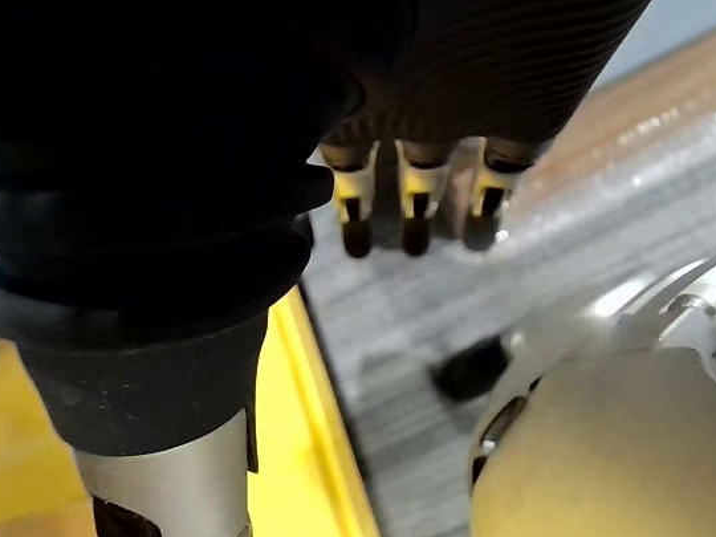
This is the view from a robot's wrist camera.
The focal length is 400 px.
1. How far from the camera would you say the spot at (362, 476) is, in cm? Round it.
56 centimetres
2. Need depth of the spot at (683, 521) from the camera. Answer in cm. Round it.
11 centimetres
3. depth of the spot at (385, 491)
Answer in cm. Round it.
54 centimetres
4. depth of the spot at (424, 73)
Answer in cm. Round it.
8 centimetres
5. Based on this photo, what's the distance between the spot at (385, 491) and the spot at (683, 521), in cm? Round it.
50 centimetres
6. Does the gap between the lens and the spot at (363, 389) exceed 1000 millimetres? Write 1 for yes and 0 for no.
0
